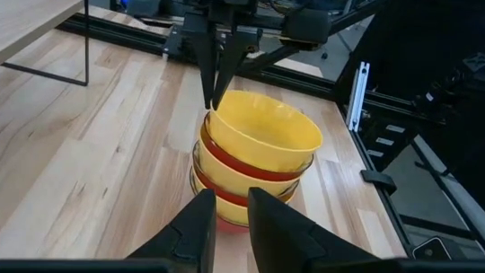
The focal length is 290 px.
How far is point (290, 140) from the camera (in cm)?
31.5
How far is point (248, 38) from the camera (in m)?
0.263
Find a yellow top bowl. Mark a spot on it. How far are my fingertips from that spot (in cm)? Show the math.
Where the fingertips would meet: at (234, 202), depth ≈ 11.0 cm
Yellow top bowl: at (260, 129), depth ≈ 33.1 cm
Forward = object depth - fingertip depth = 33.1 - 11.0 = 22.1 cm
Right of the fingertips ≈ 5.0 cm
Down from the fingertips ≈ -4.4 cm
Total distance = √(forward² + right² + down²) = √(22.1² + 5.0² + (-4.4)²) = 23.1 cm
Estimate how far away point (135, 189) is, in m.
0.370
